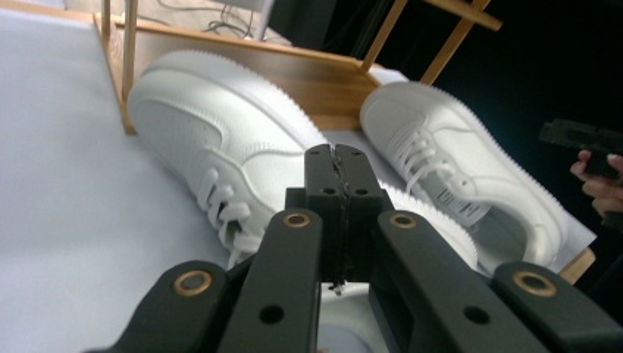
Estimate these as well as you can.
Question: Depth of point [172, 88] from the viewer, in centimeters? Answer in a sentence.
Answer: In this image, the depth of point [172, 88] is roughly 21.0 centimeters.

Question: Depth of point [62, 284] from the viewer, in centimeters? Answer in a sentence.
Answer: In this image, the depth of point [62, 284] is roughly 18.0 centimeters.

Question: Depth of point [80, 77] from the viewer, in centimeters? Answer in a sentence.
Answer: In this image, the depth of point [80, 77] is roughly 30.6 centimeters.

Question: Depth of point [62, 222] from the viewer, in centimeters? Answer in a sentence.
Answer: In this image, the depth of point [62, 222] is roughly 20.4 centimeters.

